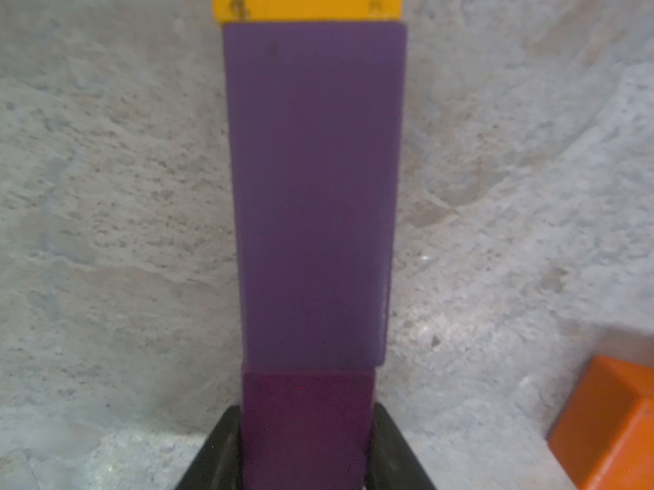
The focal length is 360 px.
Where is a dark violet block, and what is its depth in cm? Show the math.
Pixel: (306, 419)
Edge pixels: (242, 443), (368, 441)
Size in the image = √((368 − 242)² + (443 − 441)²) = 126 px
Actual size ≈ 2.8 cm
Depth = focal length × actual size / size in the image = 360 × 2.8 / 126 = 8.0 cm
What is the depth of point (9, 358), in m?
0.09
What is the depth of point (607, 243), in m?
0.08
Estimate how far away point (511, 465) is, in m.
0.10
